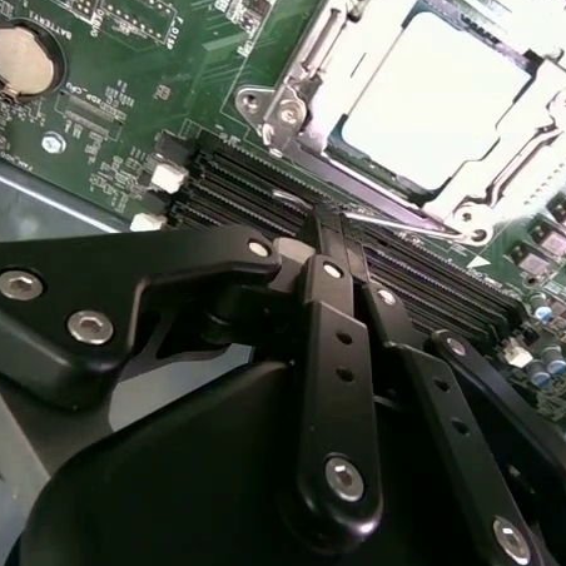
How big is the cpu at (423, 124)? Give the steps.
True span ≈ 4.3 cm
Endpoints: (394, 170), (478, 41)
Apparent span = √((478 - 394)² + (170 - 41)²) = 154 px
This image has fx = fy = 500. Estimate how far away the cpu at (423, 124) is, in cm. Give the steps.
Depth = focal length · true span / apparent span = 500 · 4.3 / 154 = 14.0 cm
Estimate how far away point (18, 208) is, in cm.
16.6
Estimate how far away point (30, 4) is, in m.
0.144
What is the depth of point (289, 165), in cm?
16.8
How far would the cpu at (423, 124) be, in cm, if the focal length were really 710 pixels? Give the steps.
Depth = focal length · true span / apparent span = 710 · 4.3 / 154 = 19.8 cm
